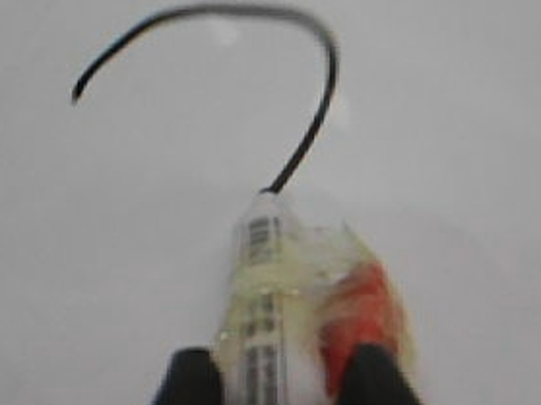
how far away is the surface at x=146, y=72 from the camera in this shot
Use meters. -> 0.234 m
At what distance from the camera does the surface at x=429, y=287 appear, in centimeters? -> 19.2 cm
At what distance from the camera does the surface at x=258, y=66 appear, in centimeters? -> 21.7 cm
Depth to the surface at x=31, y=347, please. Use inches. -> 9.7 in
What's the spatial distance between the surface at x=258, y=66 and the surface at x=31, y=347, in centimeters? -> 9.4 cm
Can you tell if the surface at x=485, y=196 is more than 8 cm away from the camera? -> yes
